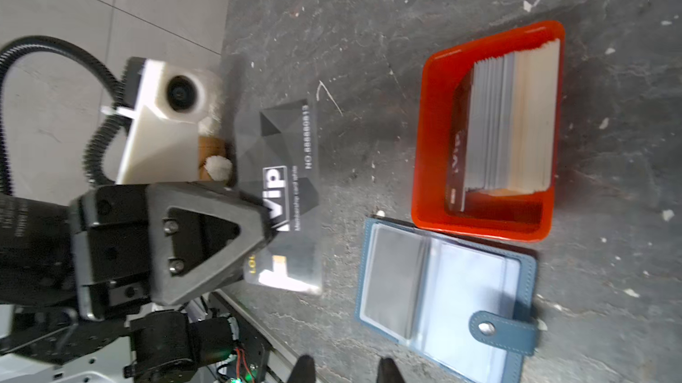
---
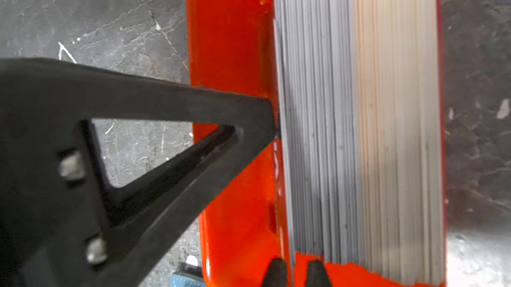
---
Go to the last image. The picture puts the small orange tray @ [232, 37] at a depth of 139 millimetres.
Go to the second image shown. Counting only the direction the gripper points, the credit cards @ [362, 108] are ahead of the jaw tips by 21 millimetres.
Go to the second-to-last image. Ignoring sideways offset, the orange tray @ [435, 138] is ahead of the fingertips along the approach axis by 188 millimetres.
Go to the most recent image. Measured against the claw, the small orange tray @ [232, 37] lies left.
